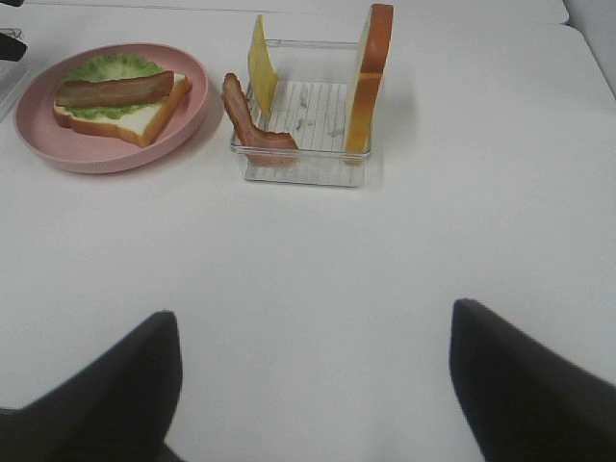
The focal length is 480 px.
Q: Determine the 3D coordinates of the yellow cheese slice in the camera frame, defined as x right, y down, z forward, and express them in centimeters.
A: (-4.9, -15.2, 53.6)
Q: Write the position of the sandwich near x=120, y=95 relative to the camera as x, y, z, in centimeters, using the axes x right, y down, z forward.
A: (-20.2, -12.7, 52.4)
